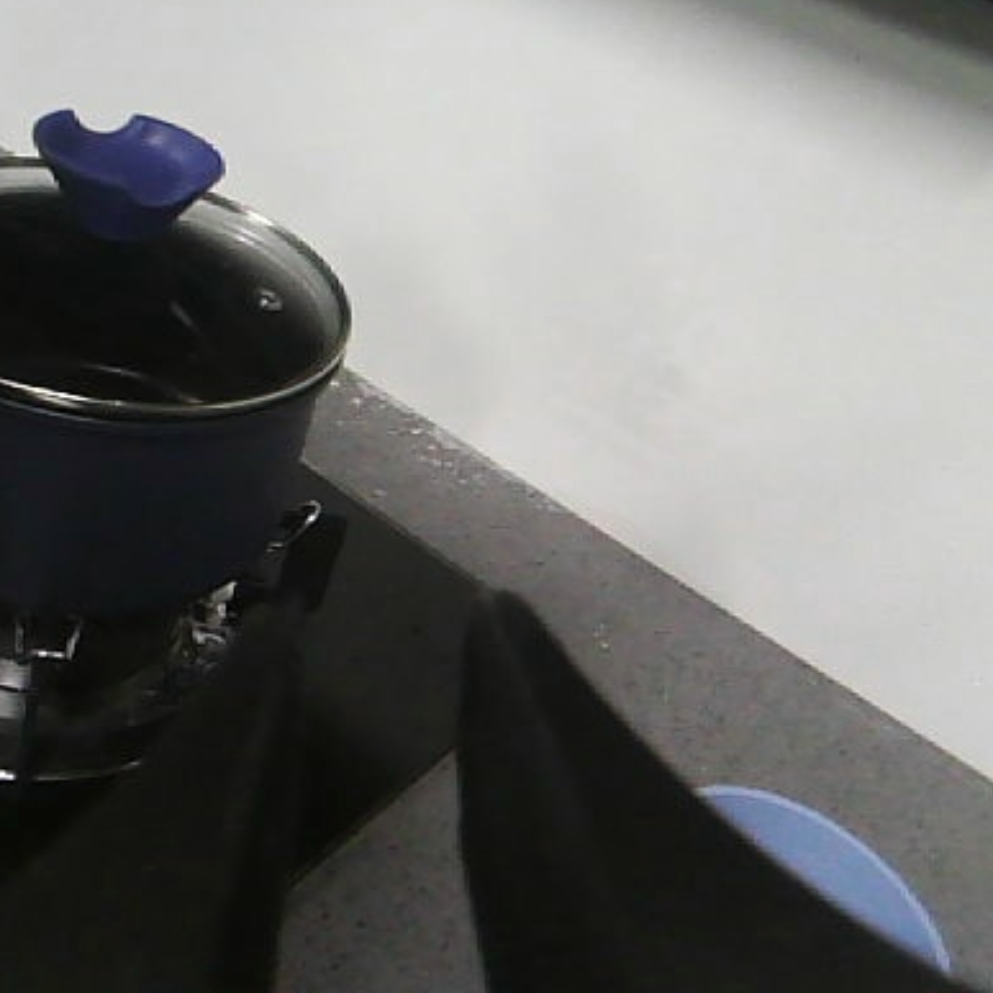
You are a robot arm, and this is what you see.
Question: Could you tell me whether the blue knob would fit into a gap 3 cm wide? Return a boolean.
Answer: false

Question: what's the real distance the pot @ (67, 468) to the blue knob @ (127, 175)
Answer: approximately 9.5 cm

